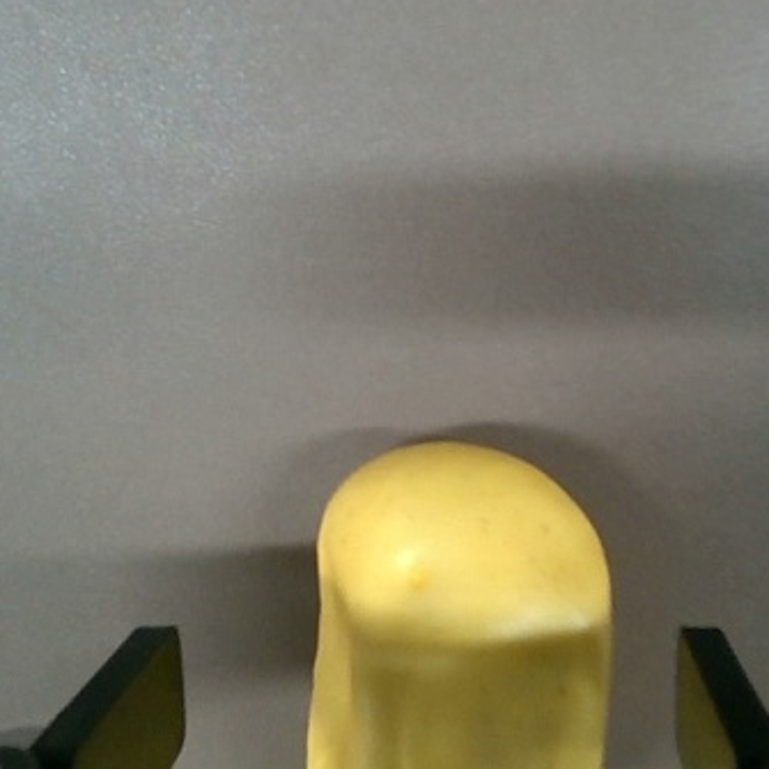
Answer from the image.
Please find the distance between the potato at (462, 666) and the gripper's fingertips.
2.2 centimetres
